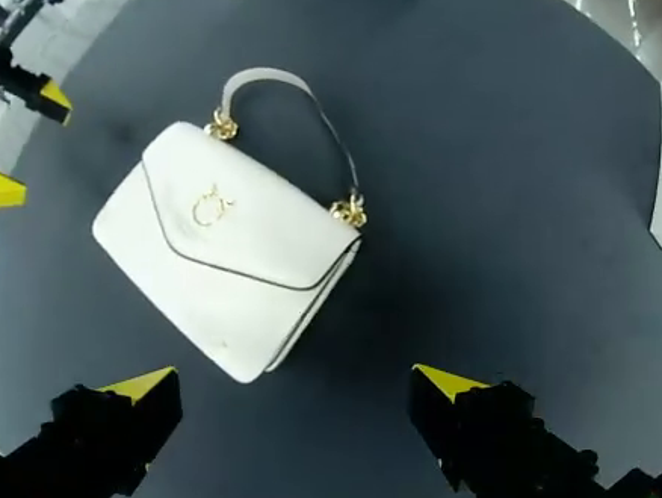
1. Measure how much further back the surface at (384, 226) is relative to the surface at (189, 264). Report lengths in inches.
My estimate is 1.7 inches.
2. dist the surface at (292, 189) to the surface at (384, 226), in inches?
3.2 inches or so.
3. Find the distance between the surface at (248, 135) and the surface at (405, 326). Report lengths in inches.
Around 8.8 inches.
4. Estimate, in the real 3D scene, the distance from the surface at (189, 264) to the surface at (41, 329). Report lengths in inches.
Straight line: 12.3 inches.
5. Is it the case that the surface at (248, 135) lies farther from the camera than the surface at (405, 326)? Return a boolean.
true
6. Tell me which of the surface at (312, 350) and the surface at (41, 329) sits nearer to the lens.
the surface at (312, 350)
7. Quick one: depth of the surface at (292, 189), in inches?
About 8.8 inches from the camera.
